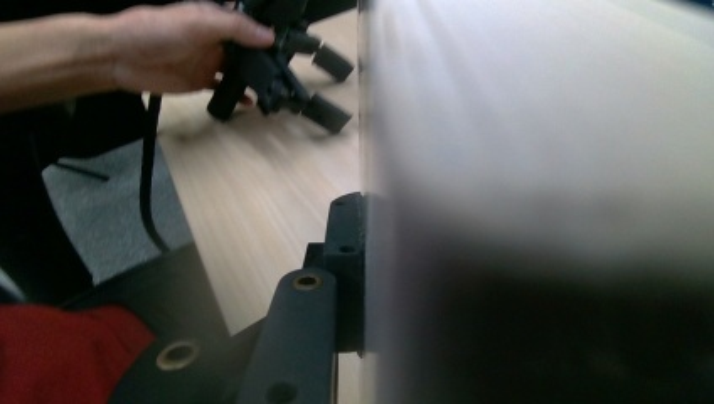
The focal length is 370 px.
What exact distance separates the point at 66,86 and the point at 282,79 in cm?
18.8

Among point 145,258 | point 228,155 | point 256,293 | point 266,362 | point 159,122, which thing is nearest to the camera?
point 266,362

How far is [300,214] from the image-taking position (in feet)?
0.885

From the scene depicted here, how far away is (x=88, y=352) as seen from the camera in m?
0.235

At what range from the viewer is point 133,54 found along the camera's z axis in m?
0.301

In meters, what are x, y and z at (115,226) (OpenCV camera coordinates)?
(-0.951, 0.093, 1.438)

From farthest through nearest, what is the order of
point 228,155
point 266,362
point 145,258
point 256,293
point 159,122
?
point 145,258 → point 159,122 → point 228,155 → point 256,293 → point 266,362

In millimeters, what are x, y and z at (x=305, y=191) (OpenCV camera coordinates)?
(-39, -9, 287)

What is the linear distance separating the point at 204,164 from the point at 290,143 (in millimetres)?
79

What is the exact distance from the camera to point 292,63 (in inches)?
17.36

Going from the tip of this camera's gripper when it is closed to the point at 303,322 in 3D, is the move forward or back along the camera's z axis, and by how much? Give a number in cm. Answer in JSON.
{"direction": "back", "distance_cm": 5.2}

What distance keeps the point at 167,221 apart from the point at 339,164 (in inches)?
46.32

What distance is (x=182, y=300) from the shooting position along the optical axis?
1.088 ft

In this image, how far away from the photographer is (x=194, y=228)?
0.275 meters

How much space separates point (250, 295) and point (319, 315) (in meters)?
0.181

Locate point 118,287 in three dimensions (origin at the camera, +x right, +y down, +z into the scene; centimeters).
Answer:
(-27.8, 9.9, 42.6)

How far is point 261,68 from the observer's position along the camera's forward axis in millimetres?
292

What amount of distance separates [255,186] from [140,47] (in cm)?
14.7

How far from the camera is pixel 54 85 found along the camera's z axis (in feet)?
0.997

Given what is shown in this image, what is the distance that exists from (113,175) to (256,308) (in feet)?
5.890

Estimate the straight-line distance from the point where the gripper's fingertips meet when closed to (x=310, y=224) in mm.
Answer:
156

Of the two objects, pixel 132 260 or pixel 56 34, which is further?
pixel 132 260

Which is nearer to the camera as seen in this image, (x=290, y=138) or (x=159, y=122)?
(x=290, y=138)

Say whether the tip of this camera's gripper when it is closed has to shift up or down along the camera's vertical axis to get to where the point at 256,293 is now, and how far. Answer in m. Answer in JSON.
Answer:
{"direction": "down", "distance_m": 0.049}

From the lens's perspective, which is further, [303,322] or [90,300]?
[90,300]

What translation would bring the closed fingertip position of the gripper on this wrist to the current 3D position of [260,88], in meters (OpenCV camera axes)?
(-0.086, -0.101, 0.182)

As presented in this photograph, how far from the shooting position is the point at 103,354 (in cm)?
24.4
